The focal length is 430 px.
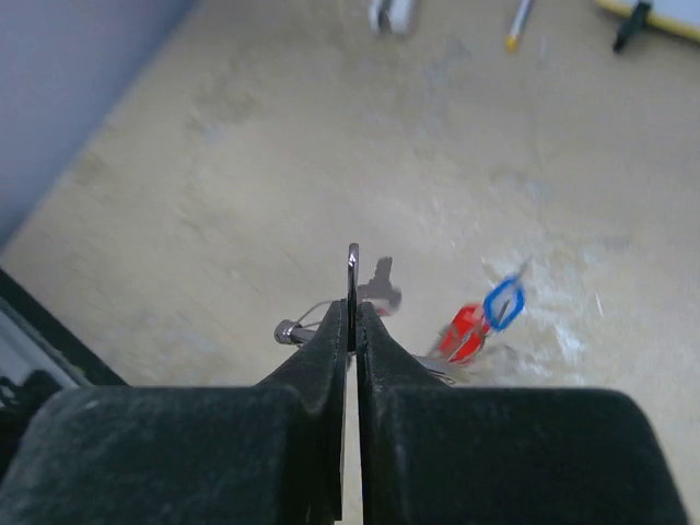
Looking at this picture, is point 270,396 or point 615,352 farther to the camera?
point 615,352

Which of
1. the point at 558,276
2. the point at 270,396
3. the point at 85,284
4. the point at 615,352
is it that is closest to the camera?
the point at 270,396

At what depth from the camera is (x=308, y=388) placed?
0.077 metres

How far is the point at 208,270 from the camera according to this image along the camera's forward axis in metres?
0.425

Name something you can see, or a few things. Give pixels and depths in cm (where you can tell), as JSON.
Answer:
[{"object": "blue tag", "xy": [504, 300], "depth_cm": 34.9}, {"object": "thin wire keyring", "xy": [313, 318]}, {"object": "thin silver key", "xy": [352, 268]}]

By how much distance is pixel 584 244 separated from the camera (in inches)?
13.65

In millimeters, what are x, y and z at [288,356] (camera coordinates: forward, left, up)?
(378, 61, -77)

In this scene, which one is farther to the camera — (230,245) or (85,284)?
(85,284)

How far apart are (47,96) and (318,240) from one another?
37.2 cm

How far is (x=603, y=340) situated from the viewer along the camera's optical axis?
322 millimetres

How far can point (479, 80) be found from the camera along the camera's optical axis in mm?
417

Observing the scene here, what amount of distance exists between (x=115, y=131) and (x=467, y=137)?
0.418 m

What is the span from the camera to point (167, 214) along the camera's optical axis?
1.506 ft

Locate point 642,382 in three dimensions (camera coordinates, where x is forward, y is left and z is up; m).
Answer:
(0.308, -0.207, -0.083)

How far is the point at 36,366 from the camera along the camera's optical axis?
43.4 centimetres

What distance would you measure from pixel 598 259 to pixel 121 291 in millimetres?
450

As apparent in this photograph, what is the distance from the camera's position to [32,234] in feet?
1.637

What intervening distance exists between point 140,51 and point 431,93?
15.07 inches
